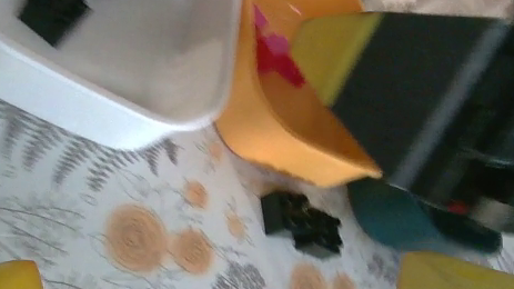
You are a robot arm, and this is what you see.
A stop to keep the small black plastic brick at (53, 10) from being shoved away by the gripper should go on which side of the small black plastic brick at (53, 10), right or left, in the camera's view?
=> left
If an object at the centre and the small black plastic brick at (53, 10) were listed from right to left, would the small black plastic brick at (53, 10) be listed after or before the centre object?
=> after
